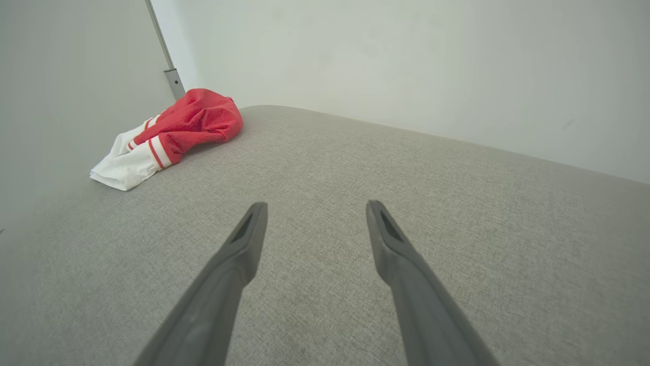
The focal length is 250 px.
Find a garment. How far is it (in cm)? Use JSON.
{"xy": [167, 134], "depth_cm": 30.9}
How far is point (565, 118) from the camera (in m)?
0.376
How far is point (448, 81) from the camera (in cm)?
45.7
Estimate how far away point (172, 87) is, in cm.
92.0
